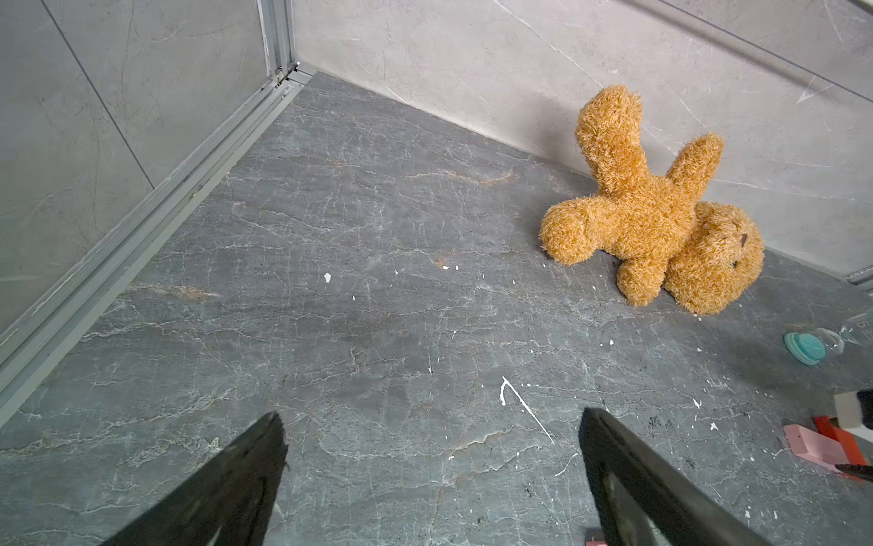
the brown teddy bear at (x=652, y=223) sideways correction: right 10.8 inches
the brown teddy bear at (x=652, y=223) distance along gripper axis: 11.9 inches
